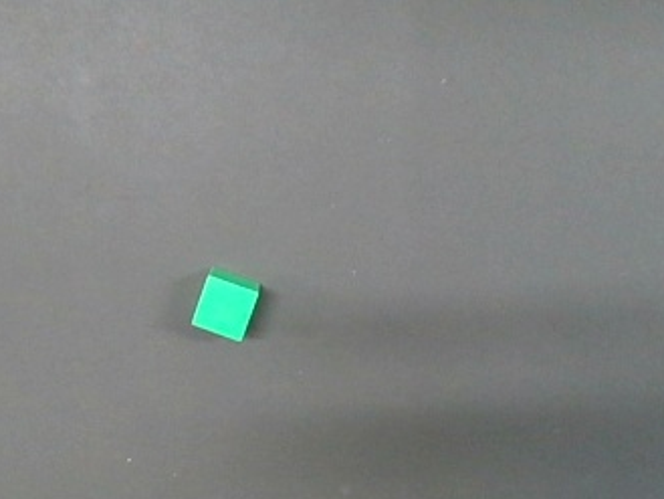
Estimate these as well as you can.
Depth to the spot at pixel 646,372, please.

approximately 56.5 cm

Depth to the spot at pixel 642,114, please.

approximately 54.1 cm

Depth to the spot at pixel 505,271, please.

approximately 54.8 cm

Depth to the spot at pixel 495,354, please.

approximately 55.5 cm

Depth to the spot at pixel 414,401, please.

approximately 55.6 cm

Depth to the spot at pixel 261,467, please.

approximately 55.4 cm

